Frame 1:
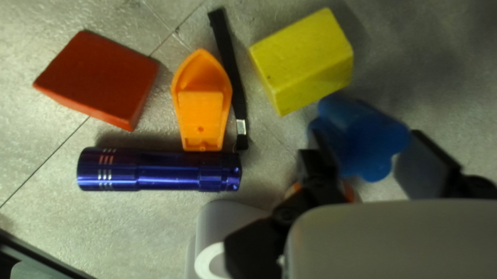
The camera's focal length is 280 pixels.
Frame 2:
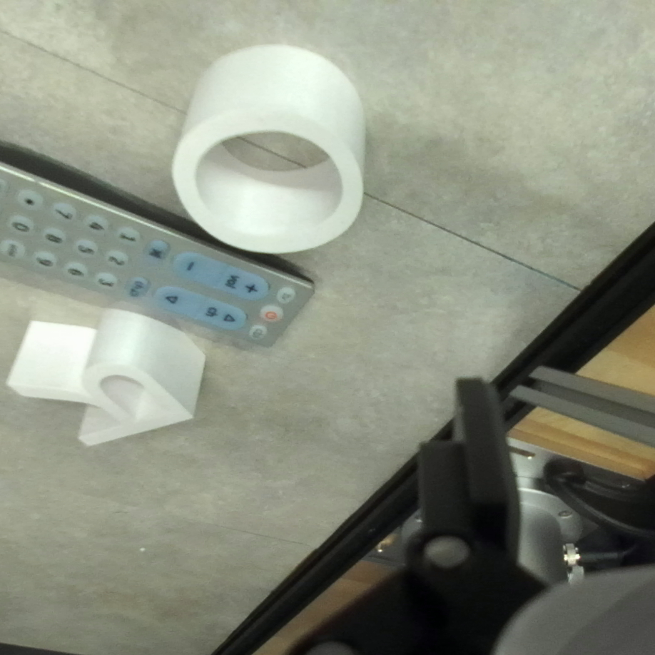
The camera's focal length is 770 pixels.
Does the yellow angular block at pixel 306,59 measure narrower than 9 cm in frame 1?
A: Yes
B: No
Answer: A: Yes
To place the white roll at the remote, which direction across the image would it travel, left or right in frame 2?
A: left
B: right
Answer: A: left
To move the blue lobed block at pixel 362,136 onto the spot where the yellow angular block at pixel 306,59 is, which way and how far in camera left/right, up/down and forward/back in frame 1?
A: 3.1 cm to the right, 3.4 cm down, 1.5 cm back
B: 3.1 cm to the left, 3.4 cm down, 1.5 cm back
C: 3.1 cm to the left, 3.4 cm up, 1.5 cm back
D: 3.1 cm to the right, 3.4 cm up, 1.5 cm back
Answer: C: 3.1 cm to the left, 3.4 cm up, 1.5 cm back
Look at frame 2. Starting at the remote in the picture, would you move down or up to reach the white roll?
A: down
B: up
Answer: B: up
